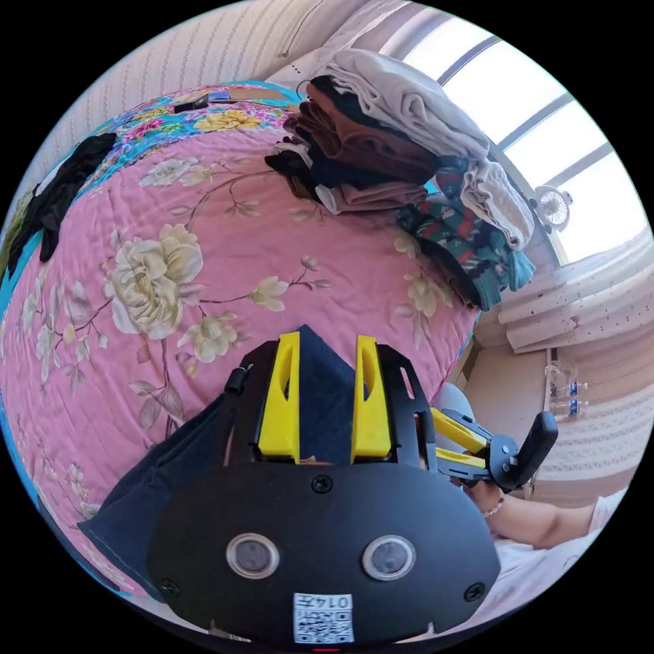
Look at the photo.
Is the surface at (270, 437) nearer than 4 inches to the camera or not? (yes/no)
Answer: Yes
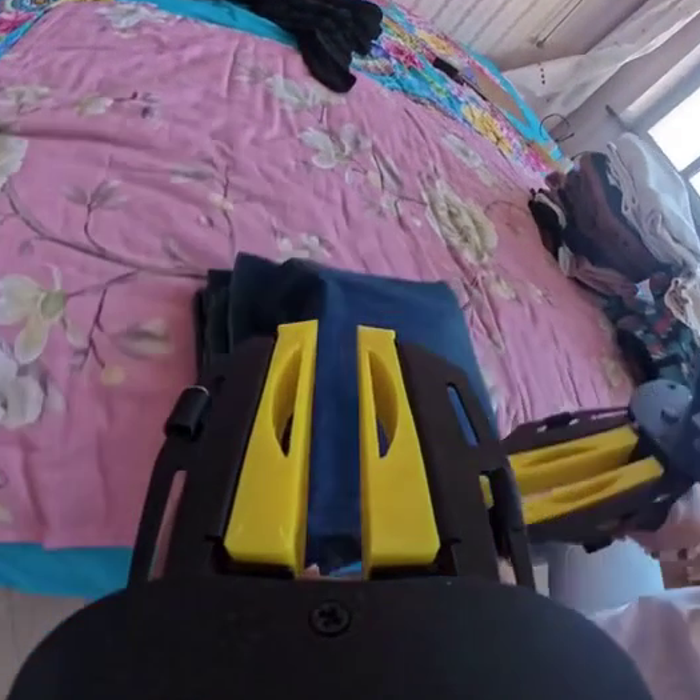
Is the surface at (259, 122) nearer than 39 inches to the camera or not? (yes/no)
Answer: Yes
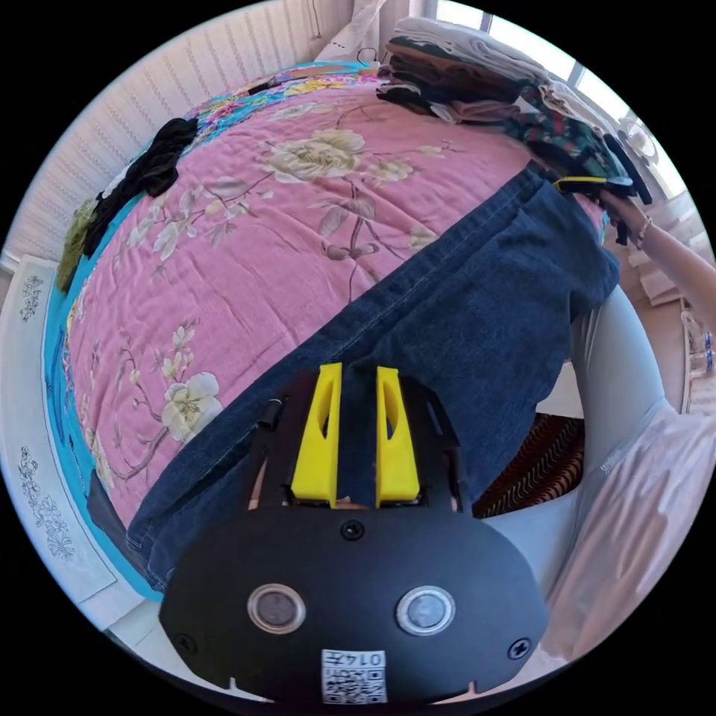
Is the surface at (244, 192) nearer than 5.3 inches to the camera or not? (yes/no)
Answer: No
